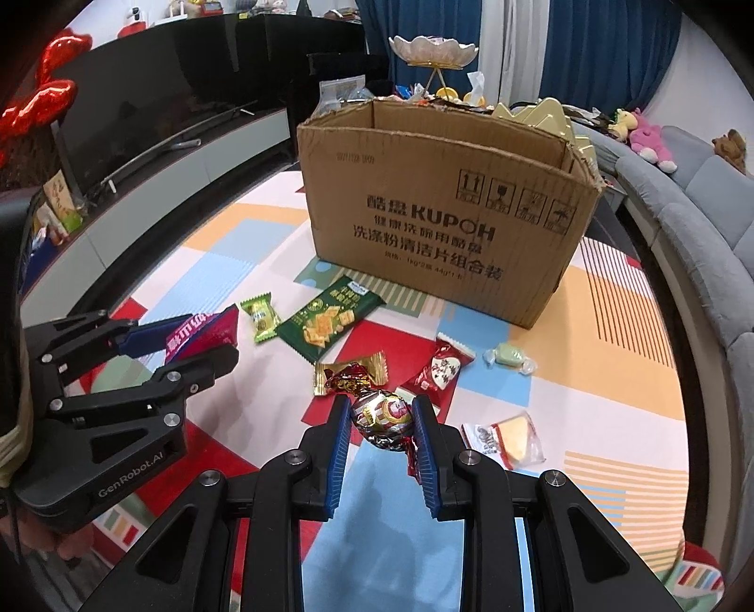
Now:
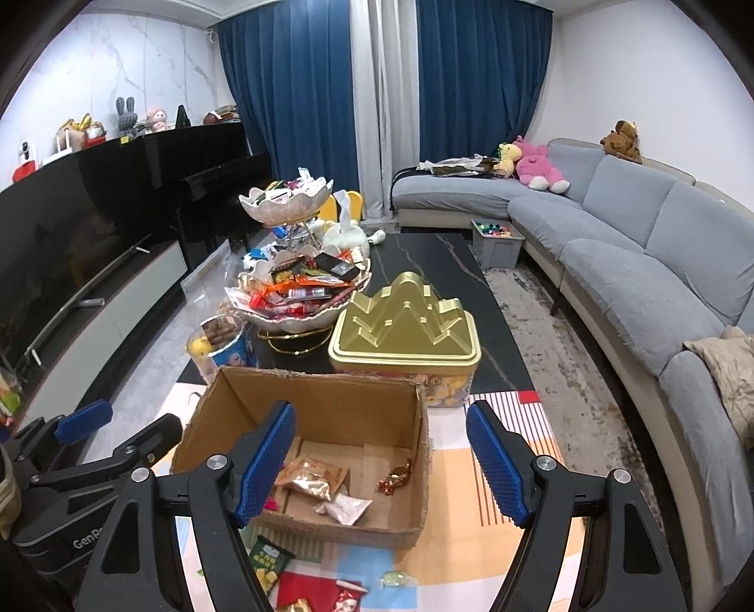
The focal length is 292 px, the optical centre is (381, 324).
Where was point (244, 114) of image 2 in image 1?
[366, 17]
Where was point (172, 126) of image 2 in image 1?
[293, 12]
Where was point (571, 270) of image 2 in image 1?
[667, 228]
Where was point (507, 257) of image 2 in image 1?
[607, 205]
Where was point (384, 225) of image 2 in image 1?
hidden
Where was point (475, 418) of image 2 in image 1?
on the gripper
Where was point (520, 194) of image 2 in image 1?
[629, 155]
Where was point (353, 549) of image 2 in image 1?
[462, 311]
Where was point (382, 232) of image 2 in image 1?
hidden
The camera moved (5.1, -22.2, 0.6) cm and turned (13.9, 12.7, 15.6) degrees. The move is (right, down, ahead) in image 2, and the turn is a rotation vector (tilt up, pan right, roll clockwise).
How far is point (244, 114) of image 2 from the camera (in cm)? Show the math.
Same point in image 1: (366, 17)
Lens distortion: too large to triangulate
Depth ≈ 189.9 cm
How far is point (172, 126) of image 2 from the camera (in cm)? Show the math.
Same point in image 1: (293, 12)
Lens distortion: too large to triangulate
Depth ≈ 121.8 cm
